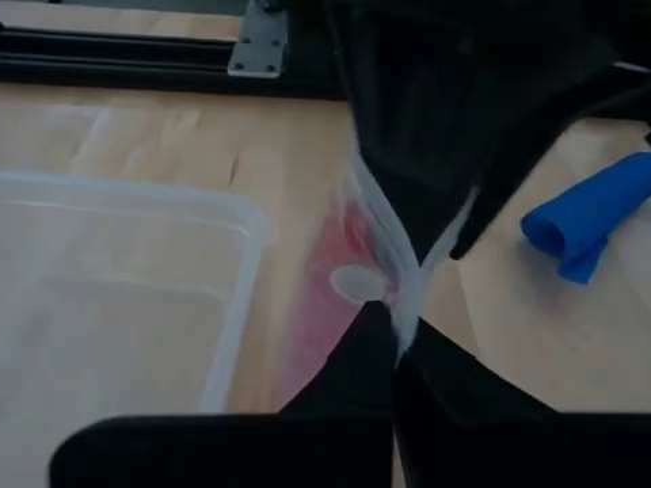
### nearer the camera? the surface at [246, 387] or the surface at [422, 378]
surface at [422, 378]

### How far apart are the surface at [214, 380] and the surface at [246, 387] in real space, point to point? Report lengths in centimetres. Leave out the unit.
1.8

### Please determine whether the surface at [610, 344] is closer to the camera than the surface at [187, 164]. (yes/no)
yes

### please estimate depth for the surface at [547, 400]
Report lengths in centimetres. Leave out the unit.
24.9

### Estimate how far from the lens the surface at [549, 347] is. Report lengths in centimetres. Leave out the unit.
27.2

